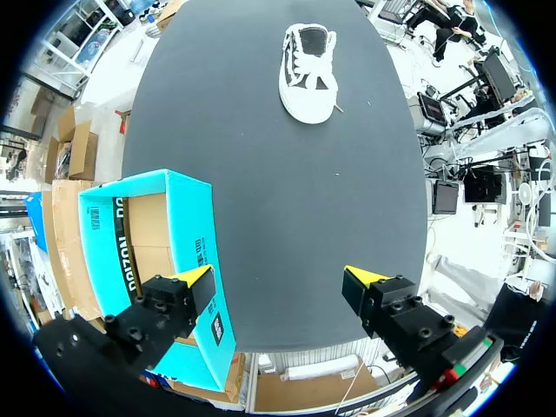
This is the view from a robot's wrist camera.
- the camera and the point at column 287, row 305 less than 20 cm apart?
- no
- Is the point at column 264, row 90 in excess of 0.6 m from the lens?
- no
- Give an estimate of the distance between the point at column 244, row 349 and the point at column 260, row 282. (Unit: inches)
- 8 in
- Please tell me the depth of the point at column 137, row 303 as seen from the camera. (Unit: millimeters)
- 56 mm
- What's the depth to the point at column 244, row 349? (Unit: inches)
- 12 in
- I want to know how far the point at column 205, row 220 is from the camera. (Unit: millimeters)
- 271 mm
